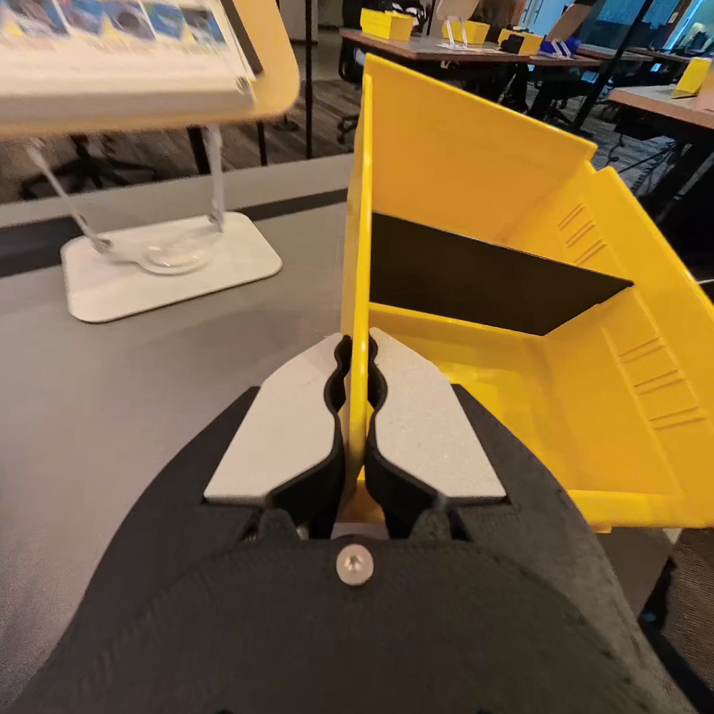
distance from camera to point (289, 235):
44.3 cm
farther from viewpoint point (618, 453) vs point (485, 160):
Point (485, 160)
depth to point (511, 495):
6.3 cm
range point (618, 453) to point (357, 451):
20.0 cm
